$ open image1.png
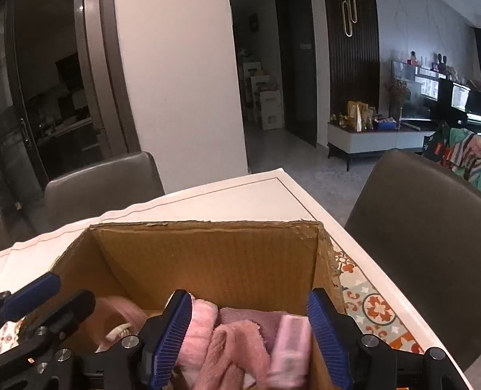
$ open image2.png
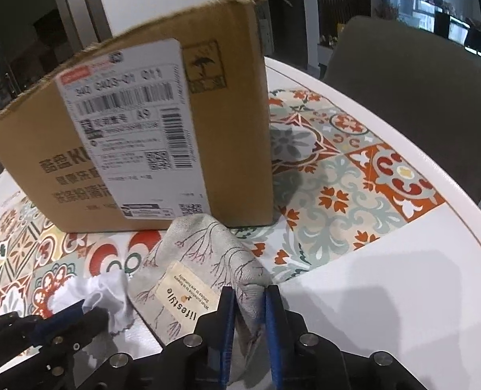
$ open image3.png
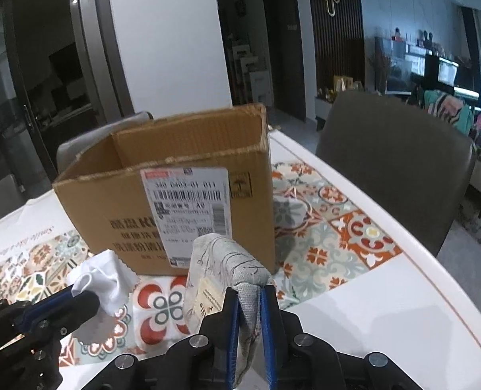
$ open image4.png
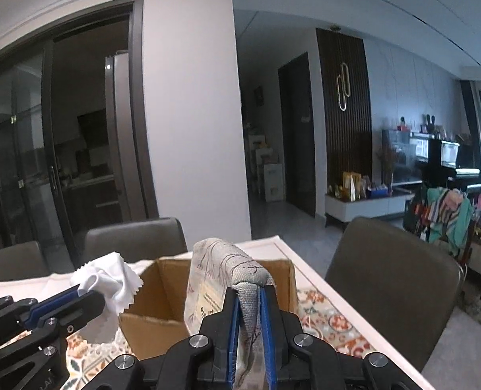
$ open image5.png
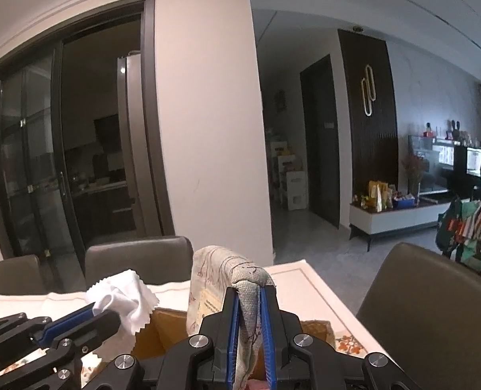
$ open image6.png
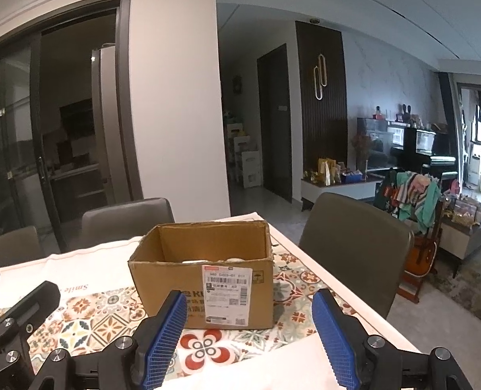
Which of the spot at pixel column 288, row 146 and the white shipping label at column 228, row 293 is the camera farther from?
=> The spot at pixel column 288, row 146
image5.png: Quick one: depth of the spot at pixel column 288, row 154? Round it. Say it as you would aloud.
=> Three hundred seventy-nine centimetres
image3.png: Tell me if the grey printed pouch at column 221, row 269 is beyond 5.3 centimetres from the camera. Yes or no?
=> Yes
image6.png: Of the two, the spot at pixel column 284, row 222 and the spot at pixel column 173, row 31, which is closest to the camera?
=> The spot at pixel column 173, row 31
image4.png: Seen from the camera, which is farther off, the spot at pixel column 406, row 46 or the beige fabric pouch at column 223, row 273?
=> The spot at pixel column 406, row 46
